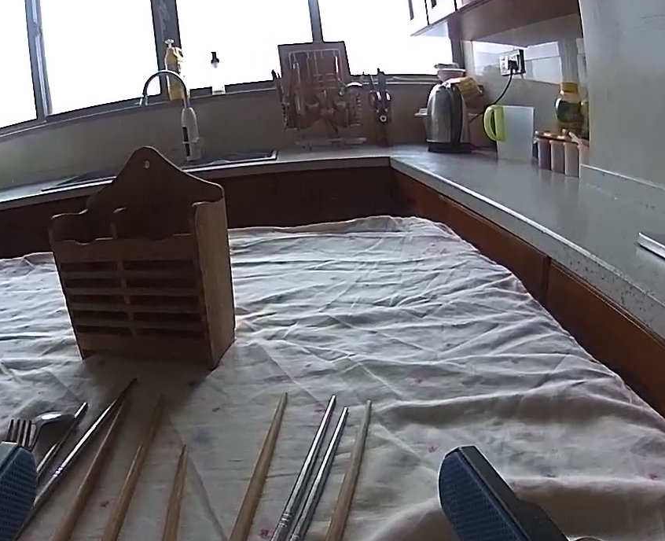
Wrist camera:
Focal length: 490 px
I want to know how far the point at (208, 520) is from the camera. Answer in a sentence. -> The range from the camera to the point at (208, 520) is 0.233m.
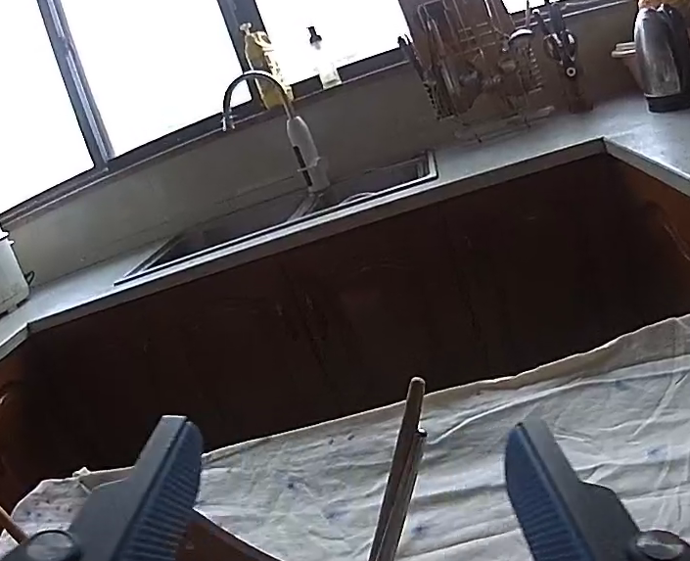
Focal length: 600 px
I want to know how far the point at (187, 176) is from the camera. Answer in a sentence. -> The range from the camera to the point at (187, 176) is 1.841m.
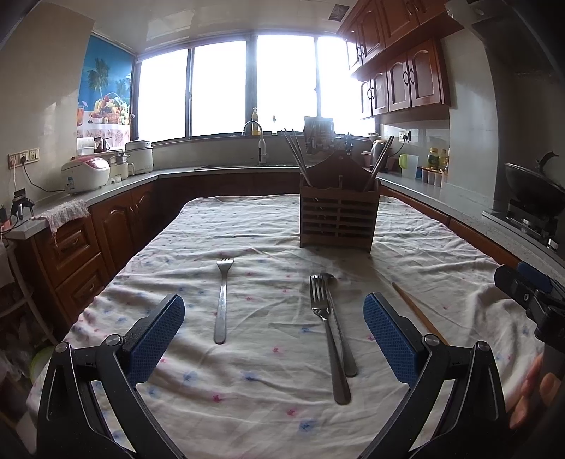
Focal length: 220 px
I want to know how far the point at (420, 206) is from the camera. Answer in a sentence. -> The range from the camera to the point at (420, 206) is 0.717m.
